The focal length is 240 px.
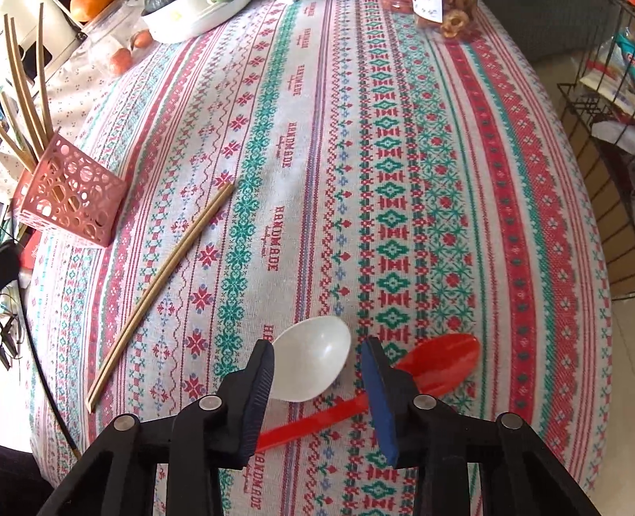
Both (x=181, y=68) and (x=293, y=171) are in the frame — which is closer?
(x=293, y=171)

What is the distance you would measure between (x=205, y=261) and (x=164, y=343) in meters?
0.064

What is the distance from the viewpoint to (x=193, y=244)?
0.613ft

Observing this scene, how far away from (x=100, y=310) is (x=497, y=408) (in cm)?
29.4

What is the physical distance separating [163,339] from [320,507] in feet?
0.477

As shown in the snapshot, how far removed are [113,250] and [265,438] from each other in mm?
205

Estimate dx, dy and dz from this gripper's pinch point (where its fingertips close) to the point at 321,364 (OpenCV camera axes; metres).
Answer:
(0.000, 0.011, 0.005)

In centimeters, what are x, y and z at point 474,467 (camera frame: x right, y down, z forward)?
(7.7, 10.0, 10.2)

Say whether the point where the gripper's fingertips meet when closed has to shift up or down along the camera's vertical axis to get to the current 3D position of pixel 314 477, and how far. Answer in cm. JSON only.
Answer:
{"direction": "down", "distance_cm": 7.5}

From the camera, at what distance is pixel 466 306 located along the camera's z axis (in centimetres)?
13.1

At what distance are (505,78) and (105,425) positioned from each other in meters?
0.439

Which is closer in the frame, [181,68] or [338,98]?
[338,98]

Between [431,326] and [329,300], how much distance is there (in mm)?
55

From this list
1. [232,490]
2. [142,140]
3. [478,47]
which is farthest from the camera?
[142,140]

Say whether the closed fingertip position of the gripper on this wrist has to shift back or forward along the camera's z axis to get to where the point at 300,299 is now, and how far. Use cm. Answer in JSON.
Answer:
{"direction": "forward", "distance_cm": 2.8}

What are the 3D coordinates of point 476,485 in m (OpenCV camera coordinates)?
(0.079, 0.111, 0.098)

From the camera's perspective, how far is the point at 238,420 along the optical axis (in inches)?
2.82

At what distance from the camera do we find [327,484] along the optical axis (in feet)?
0.394

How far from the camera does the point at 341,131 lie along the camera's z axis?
179 millimetres

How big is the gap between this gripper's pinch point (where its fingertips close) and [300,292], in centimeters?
3.8

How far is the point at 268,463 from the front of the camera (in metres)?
0.132

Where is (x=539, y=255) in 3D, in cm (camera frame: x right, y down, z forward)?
(11.9, -0.6, 12.3)

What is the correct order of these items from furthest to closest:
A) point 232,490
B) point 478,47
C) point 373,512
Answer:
point 478,47
point 232,490
point 373,512

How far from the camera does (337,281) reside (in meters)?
0.154

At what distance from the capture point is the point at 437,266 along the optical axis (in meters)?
0.142

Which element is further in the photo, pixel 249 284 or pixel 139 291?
pixel 139 291

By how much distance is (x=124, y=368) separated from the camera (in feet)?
0.580
